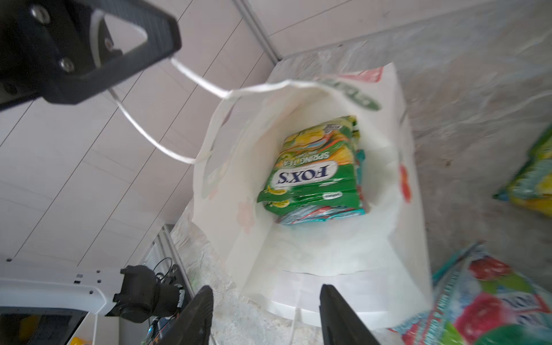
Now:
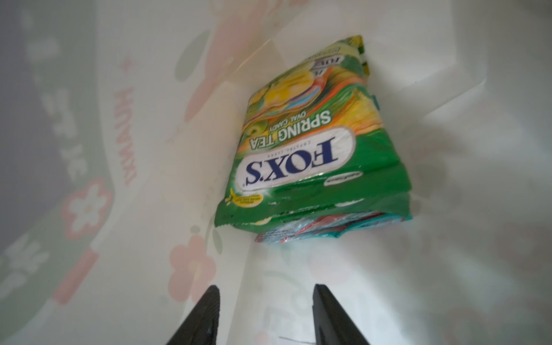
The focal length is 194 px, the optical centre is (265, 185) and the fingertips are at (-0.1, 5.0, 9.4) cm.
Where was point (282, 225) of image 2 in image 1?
[294, 211]
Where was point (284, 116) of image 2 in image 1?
[305, 151]
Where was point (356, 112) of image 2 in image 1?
[341, 154]
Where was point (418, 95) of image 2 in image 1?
[385, 153]
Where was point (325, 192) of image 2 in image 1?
[319, 189]
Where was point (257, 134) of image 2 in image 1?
[288, 158]
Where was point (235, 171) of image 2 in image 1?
[272, 176]
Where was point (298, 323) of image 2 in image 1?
[295, 265]
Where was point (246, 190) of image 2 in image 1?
[277, 186]
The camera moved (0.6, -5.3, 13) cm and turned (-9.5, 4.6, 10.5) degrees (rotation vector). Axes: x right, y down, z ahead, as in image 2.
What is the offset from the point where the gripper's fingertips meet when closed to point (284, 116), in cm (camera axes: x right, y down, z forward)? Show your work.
Same point in image 1: (305, 151)
Lens distortion: small
With the camera's turn undone = (305, 151) rotated by (9.5, -4.6, -10.5) degrees = (280, 112)
Parallax in x = 280 − 284 = -4 px, too small to triangulate
Depth by eye ≈ 17.9 cm
Right of the camera ≈ 1.8 cm
Down from the camera ≈ -5.9 cm
Offset = (right, down, depth) − fingertips = (1.8, -5.9, 17.9) − (-0.1, 5.0, 9.4) = (1.9, -10.9, 8.5) cm
Would closing now pinch that exact spot? no
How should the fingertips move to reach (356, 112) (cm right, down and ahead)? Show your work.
Same point in image 1: (341, 154)
Lens distortion: small
With the camera's turn undone = (341, 154) rotated by (9.5, -4.6, -10.5) degrees = (317, 109)
Parallax in x = 317 − 356 = -39 px
Pixels from centre = 317 − 265 = 52 px
Depth = (focal length × move right − pixels from centre × move ahead) ÷ parallax = (194 × 0.6 − 52 × 13) ÷ (-39) = (116.4 − 676) ÷ (-39) = -559.6 ÷ (-39) = 14.3 cm
Right of the camera ≈ 6.7 cm
Down from the camera ≈ -5.1 cm
Offset = (right, down, depth) − fingertips = (6.7, -5.1, 14.3) − (-0.1, 5.0, 9.4) = (6.8, -10.1, 4.9) cm
Would closing now pinch that exact spot? no
